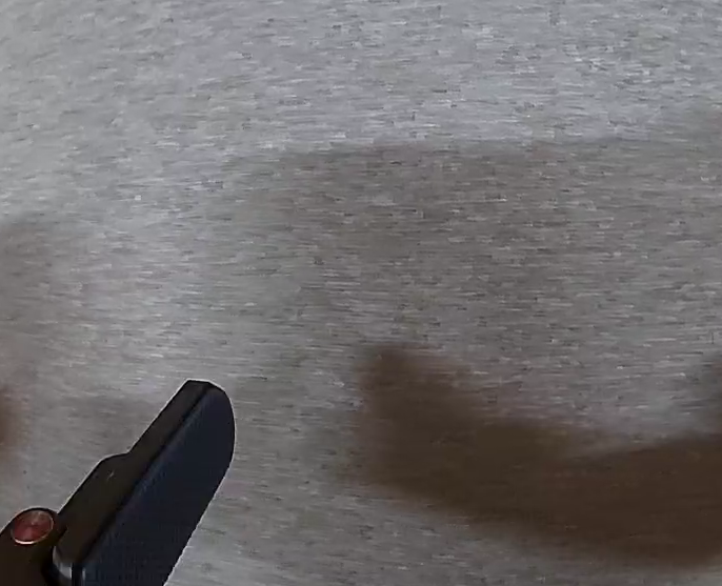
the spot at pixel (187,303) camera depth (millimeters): 176
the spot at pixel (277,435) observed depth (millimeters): 167
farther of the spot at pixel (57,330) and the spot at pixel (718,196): spot at pixel (57,330)
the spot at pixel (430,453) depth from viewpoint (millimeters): 155
